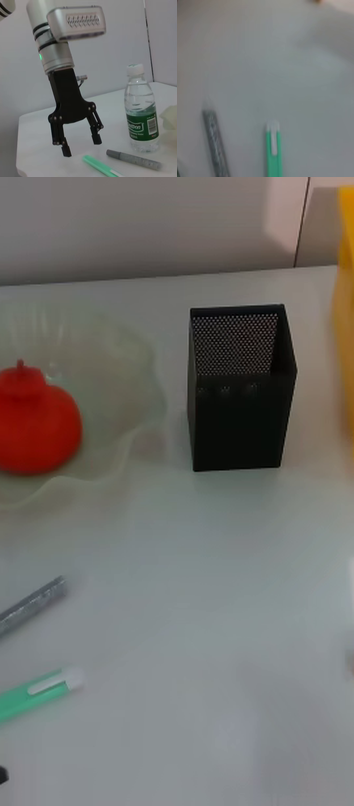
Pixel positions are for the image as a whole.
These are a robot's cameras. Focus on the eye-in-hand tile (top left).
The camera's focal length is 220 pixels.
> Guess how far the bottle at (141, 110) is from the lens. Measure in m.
0.441 metres
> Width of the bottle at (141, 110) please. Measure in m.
0.060 metres
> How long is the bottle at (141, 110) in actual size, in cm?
17.9 centimetres
